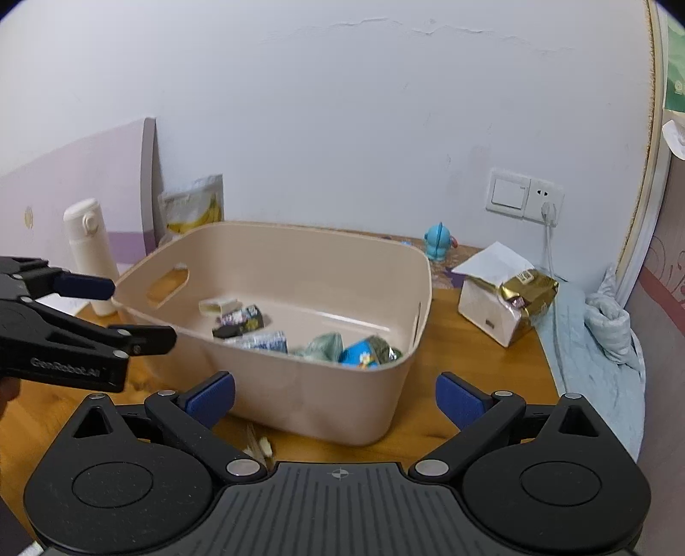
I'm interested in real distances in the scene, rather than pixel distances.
measured distance the spot at (x=348, y=357) to the spot at (x=582, y=300):
48cm
the spot at (x=305, y=524) depth:
4cm
range to the wooden table located at (x=492, y=362):
36cm
the spot at (x=269, y=401) depth estimate:
24cm
depth at the spot at (x=348, y=357):
30cm
